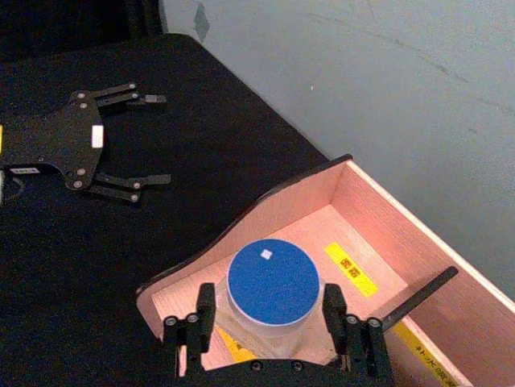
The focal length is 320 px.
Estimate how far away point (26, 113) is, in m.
0.48
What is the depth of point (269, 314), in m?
0.15
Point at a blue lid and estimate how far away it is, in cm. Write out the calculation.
Location: (272, 277)
Edge pixels: (228, 281), (319, 281)
Size in pixels = 319 - 228 = 91 px
Actual size ≈ 4.4 cm
Depth = focal length × actual size / size in pixels = 320 × 4.4 / 91 = 15.5 cm
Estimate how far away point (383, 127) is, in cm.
36.3
